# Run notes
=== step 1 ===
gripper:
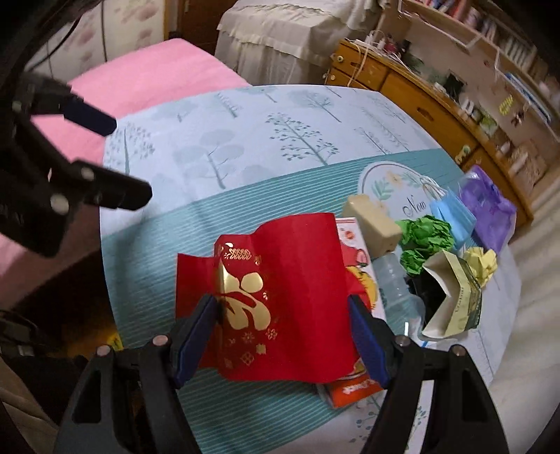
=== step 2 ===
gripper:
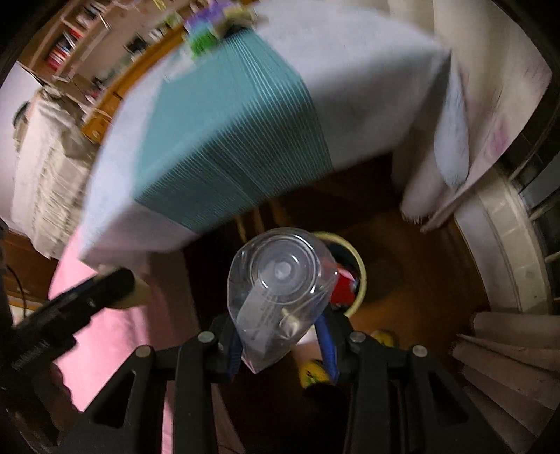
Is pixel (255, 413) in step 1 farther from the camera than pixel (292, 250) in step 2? yes
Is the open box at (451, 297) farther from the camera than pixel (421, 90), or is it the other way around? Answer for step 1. pixel (421, 90)
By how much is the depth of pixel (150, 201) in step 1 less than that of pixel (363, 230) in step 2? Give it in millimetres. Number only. 544
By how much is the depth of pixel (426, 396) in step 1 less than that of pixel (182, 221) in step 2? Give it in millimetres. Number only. 144
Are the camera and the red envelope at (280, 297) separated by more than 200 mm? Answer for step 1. no
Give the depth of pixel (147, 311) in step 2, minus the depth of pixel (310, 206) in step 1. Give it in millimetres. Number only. 208
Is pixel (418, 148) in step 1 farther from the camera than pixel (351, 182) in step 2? no
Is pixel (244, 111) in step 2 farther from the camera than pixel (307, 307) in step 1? yes
